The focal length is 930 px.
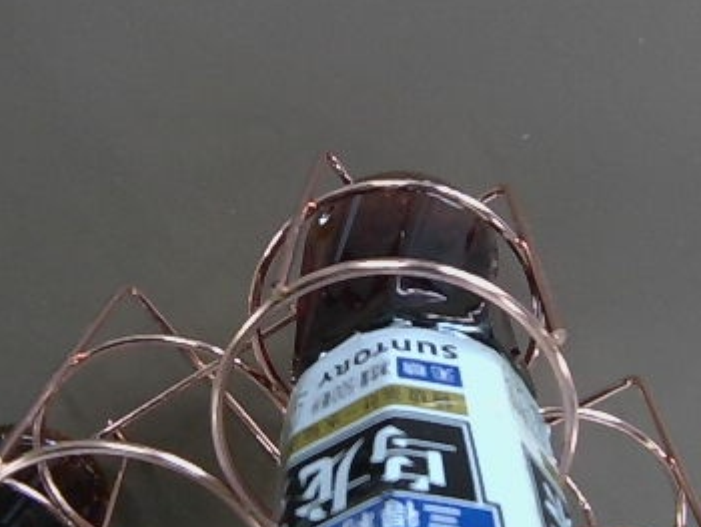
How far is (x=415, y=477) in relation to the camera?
174 millimetres

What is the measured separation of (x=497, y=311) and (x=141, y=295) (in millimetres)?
173

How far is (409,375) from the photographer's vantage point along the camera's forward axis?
19.8cm

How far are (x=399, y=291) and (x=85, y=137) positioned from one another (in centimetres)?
18.1

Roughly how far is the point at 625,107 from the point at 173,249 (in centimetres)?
18.1

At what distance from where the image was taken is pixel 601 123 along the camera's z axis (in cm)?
34.5

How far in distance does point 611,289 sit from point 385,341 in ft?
0.58

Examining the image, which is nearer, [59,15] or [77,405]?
[59,15]

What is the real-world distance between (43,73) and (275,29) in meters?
0.09

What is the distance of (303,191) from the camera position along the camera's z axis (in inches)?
13.95

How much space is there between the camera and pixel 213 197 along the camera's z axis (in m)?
0.36

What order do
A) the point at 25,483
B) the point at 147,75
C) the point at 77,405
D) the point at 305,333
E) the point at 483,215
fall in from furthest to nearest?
the point at 77,405 → the point at 147,75 → the point at 25,483 → the point at 483,215 → the point at 305,333

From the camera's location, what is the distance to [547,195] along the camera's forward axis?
35.2cm

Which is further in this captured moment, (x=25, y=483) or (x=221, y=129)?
(x=221, y=129)

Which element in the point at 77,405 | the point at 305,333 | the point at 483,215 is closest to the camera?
the point at 305,333

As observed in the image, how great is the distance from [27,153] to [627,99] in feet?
0.75

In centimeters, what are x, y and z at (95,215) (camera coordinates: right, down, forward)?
(-10.0, -1.9, 36.2)

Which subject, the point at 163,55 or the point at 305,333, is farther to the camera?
the point at 163,55

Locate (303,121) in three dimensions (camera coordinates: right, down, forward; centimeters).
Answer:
(-1.8, -5.4, 35.0)

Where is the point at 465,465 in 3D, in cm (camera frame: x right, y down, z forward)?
(2.2, 3.9, 17.7)

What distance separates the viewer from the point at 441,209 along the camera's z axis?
0.25 metres

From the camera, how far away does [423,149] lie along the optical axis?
0.35m

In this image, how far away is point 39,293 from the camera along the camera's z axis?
0.37 m
